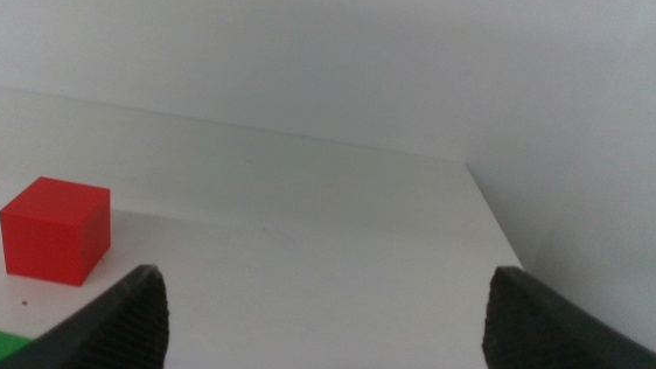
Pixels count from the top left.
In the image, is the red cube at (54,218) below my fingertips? No.
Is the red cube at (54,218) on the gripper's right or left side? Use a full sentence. In this image, the red cube at (54,218) sits on the gripper's left.
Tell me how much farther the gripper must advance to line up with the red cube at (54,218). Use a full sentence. Only counting the approach direction, the red cube at (54,218) is forward of the fingertip plane by 8.2 inches.
